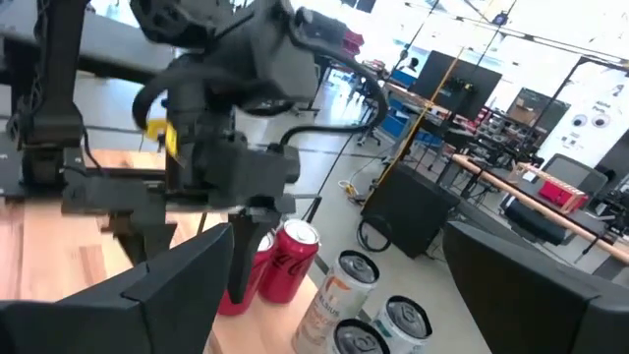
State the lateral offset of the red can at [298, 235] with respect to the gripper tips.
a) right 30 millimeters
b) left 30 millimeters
b) left 30 millimeters
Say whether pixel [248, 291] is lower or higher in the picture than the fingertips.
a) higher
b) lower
b) lower
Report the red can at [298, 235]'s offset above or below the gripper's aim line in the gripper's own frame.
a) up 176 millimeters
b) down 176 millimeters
b) down 176 millimeters
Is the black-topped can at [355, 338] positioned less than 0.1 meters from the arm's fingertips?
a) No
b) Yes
a) No
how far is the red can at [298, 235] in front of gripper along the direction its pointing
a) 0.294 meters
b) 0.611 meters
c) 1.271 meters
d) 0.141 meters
a) 0.294 meters
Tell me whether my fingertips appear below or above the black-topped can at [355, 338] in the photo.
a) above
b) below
a) above
